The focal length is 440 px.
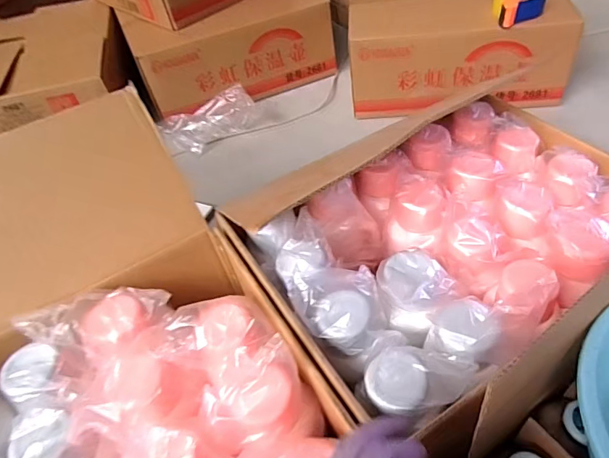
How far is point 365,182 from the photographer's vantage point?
853mm

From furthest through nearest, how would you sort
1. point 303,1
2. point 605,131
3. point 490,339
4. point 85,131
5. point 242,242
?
point 303,1
point 605,131
point 85,131
point 242,242
point 490,339

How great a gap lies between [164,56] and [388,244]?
0.881m

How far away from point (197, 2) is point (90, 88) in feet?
1.391

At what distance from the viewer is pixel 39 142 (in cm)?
77.3

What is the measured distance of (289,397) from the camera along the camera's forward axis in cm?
56.5

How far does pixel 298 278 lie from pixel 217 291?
27.3cm

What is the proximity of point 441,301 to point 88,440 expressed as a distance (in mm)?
503

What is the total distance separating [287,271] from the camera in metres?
0.682

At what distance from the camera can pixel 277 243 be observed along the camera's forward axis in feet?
2.508

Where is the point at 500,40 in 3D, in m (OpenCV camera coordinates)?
(0.544, -0.519, 1.176)

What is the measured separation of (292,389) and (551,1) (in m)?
1.249

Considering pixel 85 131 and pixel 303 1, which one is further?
pixel 303 1

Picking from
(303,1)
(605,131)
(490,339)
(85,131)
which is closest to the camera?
(490,339)

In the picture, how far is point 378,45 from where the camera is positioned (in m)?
1.208

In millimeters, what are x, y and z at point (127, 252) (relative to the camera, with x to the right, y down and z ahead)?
(-384, 52, 1015)

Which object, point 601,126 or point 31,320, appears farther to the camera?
point 601,126

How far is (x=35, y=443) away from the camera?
55.9 centimetres

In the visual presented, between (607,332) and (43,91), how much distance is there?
1.293m

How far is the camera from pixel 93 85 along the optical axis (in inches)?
47.33

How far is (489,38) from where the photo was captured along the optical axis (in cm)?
118.0

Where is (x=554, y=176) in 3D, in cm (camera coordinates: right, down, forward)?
(46.1, -9.6, 77.5)

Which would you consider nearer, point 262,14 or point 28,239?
point 28,239
